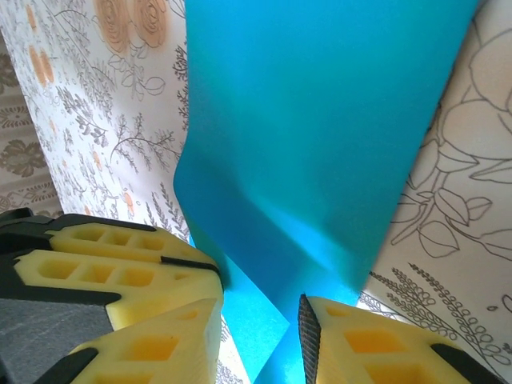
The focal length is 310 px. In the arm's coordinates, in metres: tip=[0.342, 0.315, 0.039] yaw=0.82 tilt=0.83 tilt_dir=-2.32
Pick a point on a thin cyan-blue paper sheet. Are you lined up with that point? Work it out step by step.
Thin cyan-blue paper sheet: at (314, 95)
Going straight down, the gripper lands at: (314, 272)
Offset right in the image ≈ -0.004 m
Offset up in the image ≈ 0.059 m
Image right, in the arm's axes = (cos(yaw), sin(yaw)) = (cos(0.82), sin(0.82)) = (0.682, 0.731)
Image up, in the arm's axes = (-sin(yaw), cos(yaw)) = (-0.731, 0.682)
Move = offset right × image right + offset up × image up = -0.004 × (0.682, 0.731) + 0.059 × (-0.731, 0.682) = (-0.046, 0.037) m
Target = tip + move = (0.342, 0.315) + (-0.046, 0.037) = (0.296, 0.352) m
Length of the move = √((-0.046)² + 0.037²) = 0.059 m
Lined up (within 0.02 m)? 0.059 ≥ 0.02, so no
